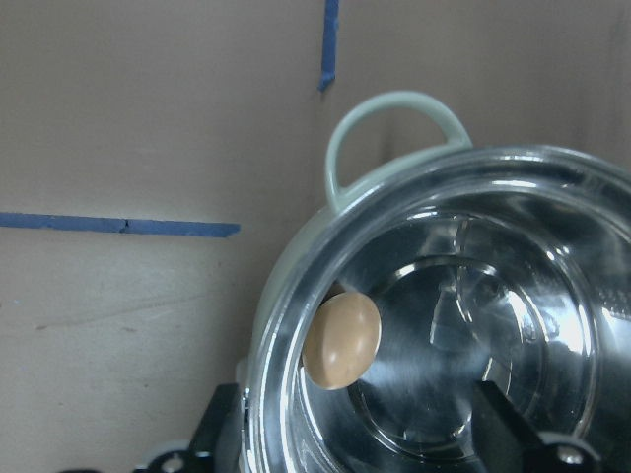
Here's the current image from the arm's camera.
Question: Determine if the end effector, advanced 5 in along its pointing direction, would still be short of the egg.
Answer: No.

